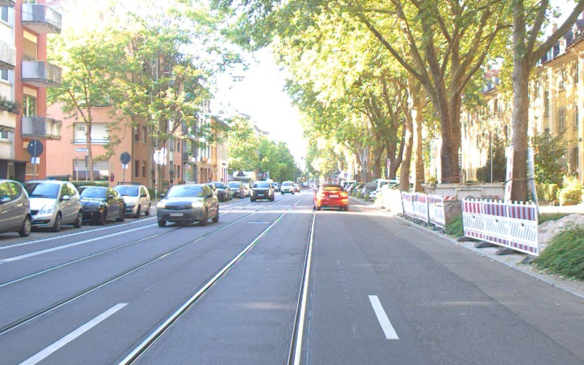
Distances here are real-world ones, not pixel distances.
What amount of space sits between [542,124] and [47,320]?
190 feet

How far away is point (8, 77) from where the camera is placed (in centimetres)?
4047

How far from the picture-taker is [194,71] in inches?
2481

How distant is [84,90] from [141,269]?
153ft

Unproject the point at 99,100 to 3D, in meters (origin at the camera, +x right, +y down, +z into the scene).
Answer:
(-13.73, -5.60, 57.41)

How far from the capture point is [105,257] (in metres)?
16.5

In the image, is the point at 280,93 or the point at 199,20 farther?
the point at 280,93

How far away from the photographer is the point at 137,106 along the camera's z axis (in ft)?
197

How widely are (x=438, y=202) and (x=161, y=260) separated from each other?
13003 mm

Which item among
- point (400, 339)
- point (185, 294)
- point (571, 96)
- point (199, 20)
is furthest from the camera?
point (199, 20)

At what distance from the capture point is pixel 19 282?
1273cm

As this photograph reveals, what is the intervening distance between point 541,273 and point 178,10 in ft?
169

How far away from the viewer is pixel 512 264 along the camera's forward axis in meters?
15.4

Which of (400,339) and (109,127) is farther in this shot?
(109,127)

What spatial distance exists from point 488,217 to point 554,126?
141ft

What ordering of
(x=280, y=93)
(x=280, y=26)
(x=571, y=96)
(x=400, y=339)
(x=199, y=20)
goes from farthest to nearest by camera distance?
1. (x=280, y=93)
2. (x=199, y=20)
3. (x=571, y=96)
4. (x=280, y=26)
5. (x=400, y=339)

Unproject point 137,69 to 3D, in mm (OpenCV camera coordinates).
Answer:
(-11293, -7890, 58585)

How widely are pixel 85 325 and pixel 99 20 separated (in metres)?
48.2

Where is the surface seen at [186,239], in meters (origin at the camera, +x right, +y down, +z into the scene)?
(-2.83, 1.46, 21.44)

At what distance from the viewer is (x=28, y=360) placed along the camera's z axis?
23.0 feet

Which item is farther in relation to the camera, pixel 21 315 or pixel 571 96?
pixel 571 96

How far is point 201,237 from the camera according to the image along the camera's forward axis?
22.6 meters

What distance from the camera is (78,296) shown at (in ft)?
36.1
